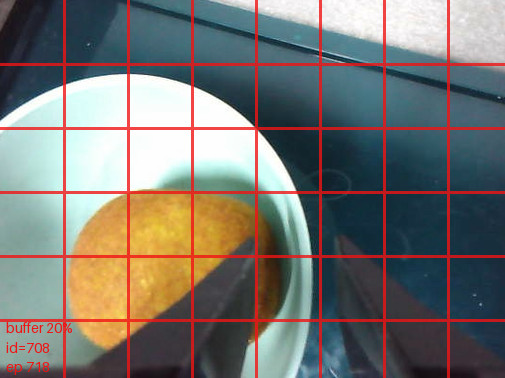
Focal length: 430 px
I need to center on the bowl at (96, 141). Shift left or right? left
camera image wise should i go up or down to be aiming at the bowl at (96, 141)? up
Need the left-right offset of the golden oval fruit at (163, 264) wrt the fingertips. left: 3.7 centimetres
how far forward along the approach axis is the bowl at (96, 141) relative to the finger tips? ~3.9 centimetres
